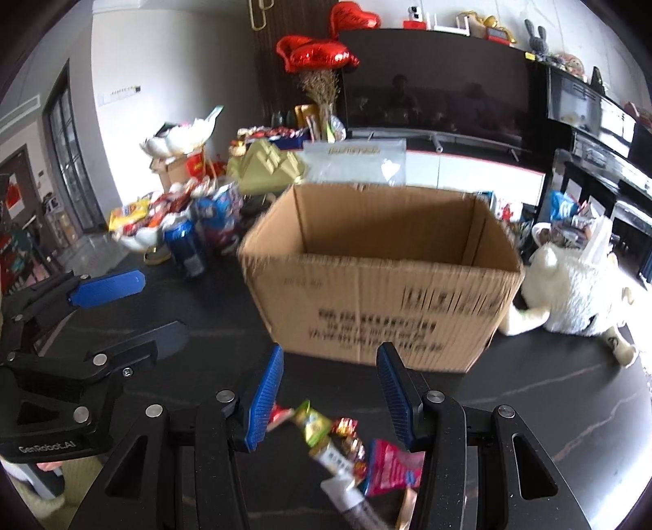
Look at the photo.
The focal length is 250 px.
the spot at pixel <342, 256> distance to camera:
14 inches
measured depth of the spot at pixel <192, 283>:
17 inches
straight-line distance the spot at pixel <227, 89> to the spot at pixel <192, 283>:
131 inches
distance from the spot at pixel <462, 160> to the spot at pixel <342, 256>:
46 inches
